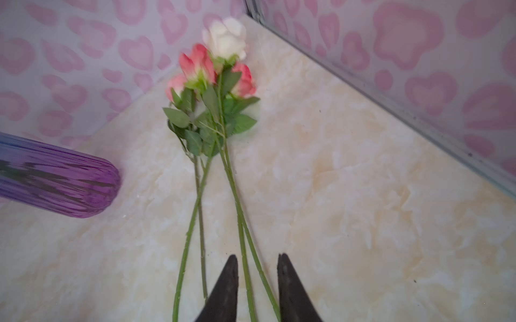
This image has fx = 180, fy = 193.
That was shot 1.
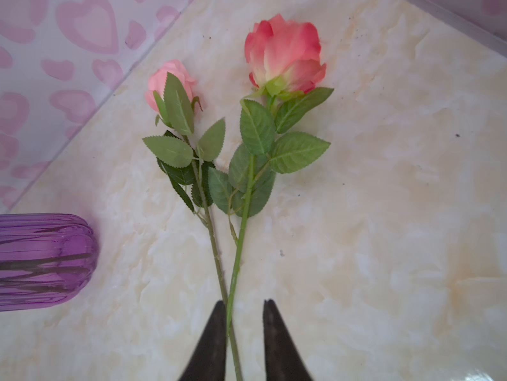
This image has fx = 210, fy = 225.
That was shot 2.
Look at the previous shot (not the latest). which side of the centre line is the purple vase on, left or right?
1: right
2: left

2

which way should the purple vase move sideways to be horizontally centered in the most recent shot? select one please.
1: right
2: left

1

